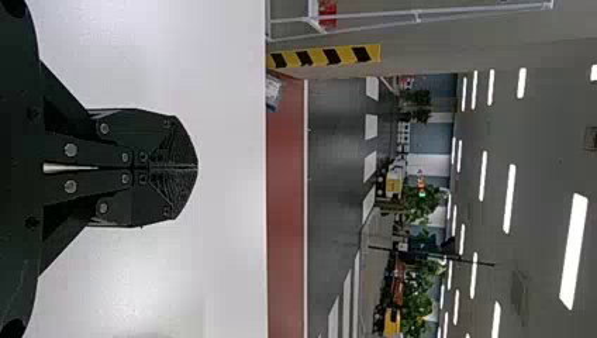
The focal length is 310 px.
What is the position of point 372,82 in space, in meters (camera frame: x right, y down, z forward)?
(1.735, -2.011, 7.170)

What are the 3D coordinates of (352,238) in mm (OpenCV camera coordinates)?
(1026, 1348, 5793)

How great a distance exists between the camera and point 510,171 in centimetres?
549.9

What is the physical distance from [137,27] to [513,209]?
6.482 m

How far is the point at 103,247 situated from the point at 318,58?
6.366ft

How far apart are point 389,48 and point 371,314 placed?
8179mm

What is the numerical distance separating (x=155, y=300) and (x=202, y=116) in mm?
205

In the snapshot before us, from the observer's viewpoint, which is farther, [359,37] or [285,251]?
[285,251]

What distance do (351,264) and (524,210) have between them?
2997 mm

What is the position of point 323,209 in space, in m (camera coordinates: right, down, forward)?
(0.312, 0.528, 3.896)

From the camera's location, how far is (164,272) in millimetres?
319

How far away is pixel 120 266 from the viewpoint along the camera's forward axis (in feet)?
0.889

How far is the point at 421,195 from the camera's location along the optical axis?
8.810 metres

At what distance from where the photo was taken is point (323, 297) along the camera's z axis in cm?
403.5

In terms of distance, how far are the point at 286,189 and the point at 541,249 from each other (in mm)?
3751

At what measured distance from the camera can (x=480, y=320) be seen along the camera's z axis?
22.405 ft

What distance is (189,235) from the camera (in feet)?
1.152

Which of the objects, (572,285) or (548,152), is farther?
(548,152)

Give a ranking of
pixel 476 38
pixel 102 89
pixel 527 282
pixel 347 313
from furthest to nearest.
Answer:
pixel 347 313, pixel 527 282, pixel 476 38, pixel 102 89

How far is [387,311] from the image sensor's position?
863.2cm

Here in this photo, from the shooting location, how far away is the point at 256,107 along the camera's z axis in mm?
470

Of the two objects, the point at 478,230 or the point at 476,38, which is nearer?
the point at 476,38

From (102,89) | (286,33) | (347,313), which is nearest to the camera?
(102,89)
